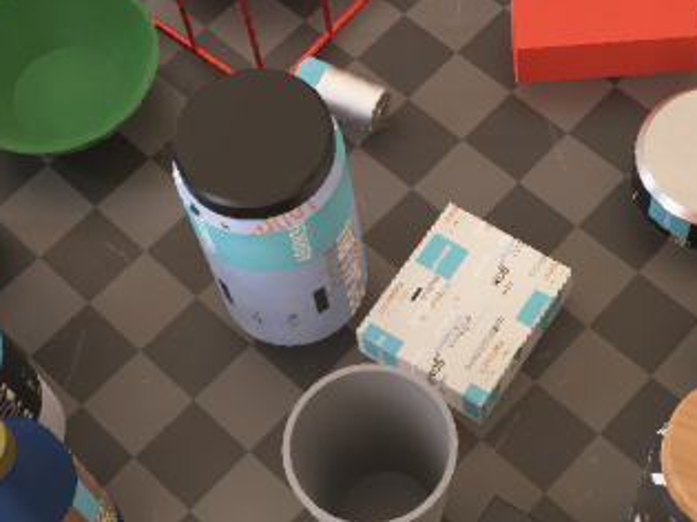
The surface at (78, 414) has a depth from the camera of 27.4 inches.
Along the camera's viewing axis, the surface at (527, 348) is 26.6 inches out.
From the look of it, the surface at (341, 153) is 23.5 inches from the camera.
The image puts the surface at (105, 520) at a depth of 24.8 inches.
